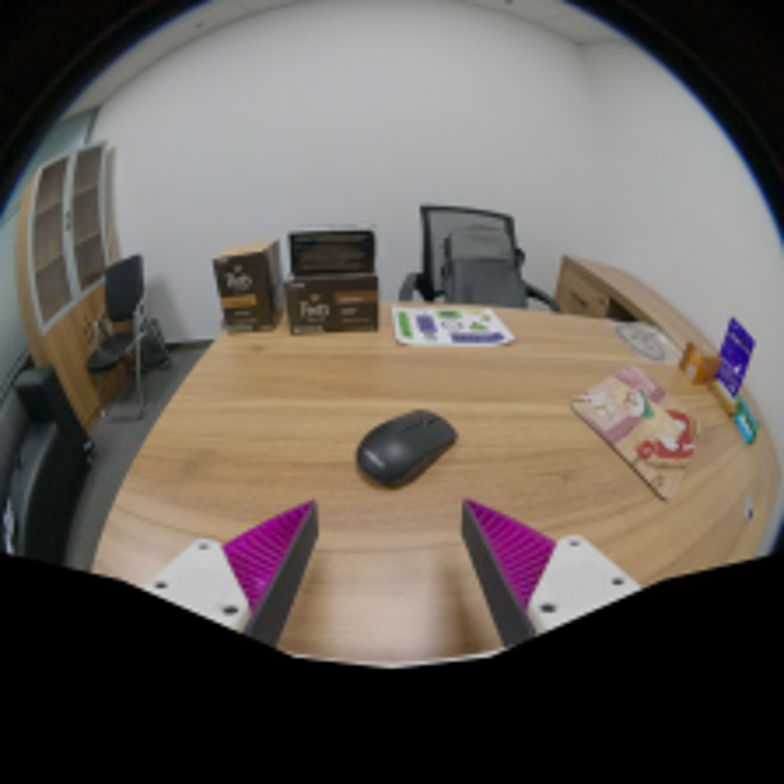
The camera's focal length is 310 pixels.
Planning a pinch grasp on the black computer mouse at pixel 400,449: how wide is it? Probably around 5.2 cm.
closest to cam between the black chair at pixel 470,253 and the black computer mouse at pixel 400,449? The closer one is the black computer mouse.
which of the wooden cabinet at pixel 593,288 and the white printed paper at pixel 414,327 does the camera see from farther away Farther: the wooden cabinet
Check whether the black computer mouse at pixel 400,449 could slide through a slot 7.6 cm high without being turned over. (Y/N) Y
